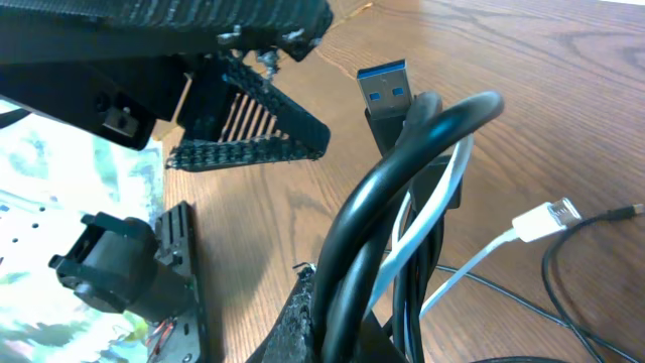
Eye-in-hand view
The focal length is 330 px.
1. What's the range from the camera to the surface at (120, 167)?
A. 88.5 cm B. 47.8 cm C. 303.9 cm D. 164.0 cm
A
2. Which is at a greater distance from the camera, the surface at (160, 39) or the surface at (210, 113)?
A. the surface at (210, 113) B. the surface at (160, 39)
A
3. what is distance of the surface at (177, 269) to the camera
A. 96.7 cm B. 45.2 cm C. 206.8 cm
B
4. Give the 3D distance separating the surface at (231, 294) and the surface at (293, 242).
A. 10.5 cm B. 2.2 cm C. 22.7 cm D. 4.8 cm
A
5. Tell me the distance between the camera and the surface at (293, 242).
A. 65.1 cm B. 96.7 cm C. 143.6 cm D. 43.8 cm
D
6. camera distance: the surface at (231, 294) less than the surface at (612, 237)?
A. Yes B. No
B
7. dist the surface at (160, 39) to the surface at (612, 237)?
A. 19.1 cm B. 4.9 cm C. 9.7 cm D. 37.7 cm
D
